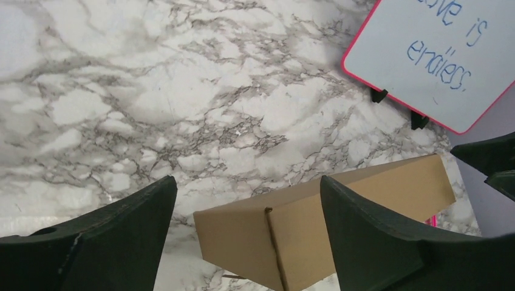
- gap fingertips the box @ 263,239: 6.4 cm.
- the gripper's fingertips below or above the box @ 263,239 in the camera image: Above.
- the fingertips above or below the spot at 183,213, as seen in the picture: Above.
